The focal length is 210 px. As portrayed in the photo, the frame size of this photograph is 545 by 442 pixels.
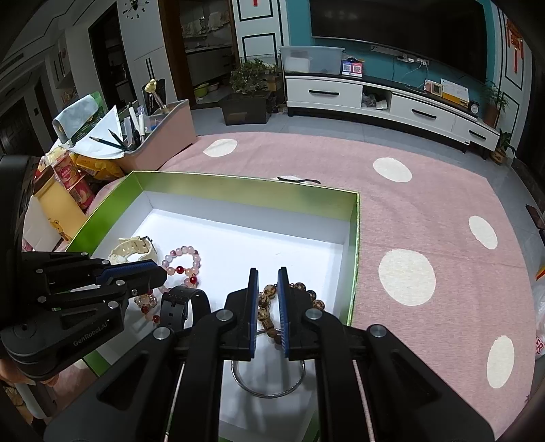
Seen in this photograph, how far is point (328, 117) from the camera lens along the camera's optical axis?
1.532 metres

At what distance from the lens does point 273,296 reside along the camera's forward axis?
0.588ft

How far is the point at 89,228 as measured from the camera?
178 mm

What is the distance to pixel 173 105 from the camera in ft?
1.286

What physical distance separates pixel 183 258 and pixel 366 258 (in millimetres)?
200

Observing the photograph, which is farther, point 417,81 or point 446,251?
point 417,81

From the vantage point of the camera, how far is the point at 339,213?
0.596 ft

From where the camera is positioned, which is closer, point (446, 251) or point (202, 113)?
point (446, 251)

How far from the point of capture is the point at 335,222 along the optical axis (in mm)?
191

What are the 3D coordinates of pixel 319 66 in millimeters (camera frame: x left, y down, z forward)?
(-376, -1167, 1238)

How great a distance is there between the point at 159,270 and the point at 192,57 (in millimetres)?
3156

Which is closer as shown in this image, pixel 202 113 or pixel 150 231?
pixel 150 231

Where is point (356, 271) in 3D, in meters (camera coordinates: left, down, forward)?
(-0.052, 0.030, 0.115)

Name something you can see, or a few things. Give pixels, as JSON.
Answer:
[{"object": "bangle", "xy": [268, 390]}, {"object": "brown bead bracelet", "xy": [268, 290]}]

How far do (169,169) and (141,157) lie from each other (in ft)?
0.200

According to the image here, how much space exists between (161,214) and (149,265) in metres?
0.138

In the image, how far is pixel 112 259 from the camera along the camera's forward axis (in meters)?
0.174

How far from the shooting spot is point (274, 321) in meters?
0.166
